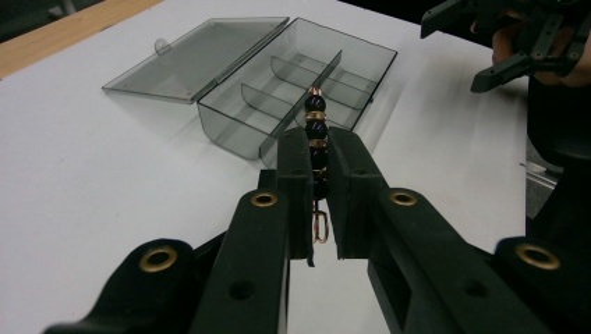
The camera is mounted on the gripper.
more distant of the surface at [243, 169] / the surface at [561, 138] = surface at [561, 138]
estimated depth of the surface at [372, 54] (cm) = 33.7
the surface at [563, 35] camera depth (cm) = 25.3
